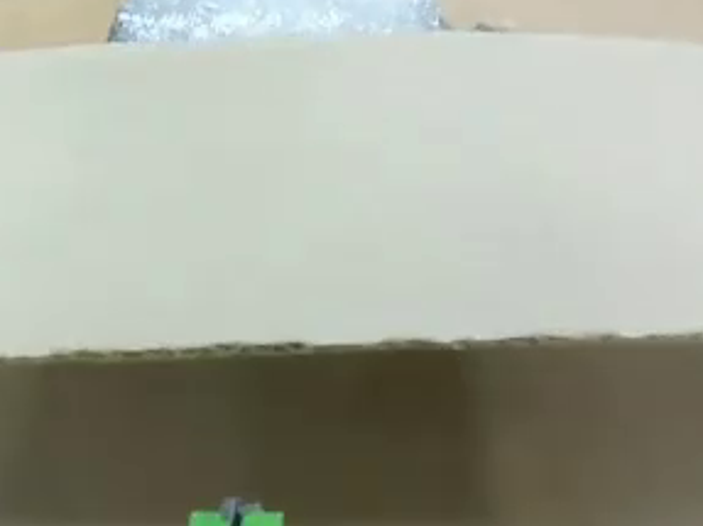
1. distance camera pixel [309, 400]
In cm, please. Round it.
Somewhere near 29 cm.
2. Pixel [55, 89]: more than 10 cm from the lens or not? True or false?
true
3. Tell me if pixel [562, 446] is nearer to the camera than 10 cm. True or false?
false
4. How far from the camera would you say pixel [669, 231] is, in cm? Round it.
Roughly 18 cm from the viewpoint.
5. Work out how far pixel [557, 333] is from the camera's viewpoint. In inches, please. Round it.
The camera is 6 in from pixel [557, 333].
